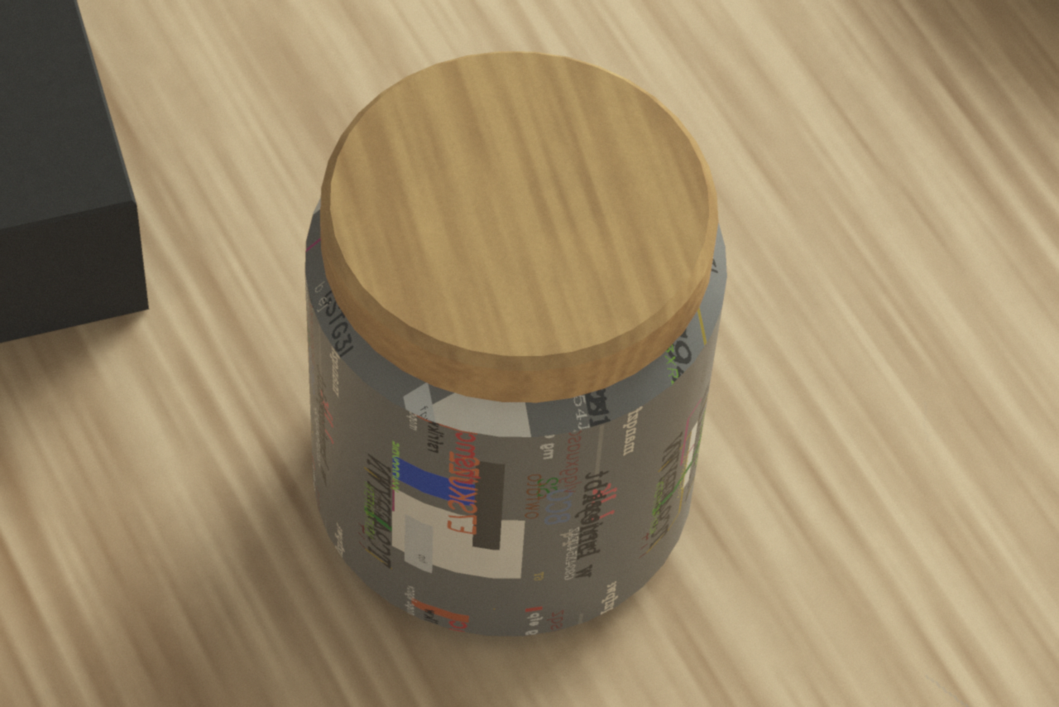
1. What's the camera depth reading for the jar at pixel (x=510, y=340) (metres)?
Approx. 0.566 m.
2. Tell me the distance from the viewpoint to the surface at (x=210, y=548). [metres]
Approx. 0.660 m.
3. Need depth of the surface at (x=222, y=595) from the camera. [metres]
Approx. 0.653 m.
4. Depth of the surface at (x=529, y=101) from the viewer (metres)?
Approx. 0.598 m.
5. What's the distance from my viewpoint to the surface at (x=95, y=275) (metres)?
Approx. 0.677 m.
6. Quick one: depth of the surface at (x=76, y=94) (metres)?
Approx. 0.676 m.
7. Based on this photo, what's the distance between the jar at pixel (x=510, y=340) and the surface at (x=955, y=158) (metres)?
Approx. 0.201 m.
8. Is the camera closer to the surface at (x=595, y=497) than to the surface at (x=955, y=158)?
Yes.
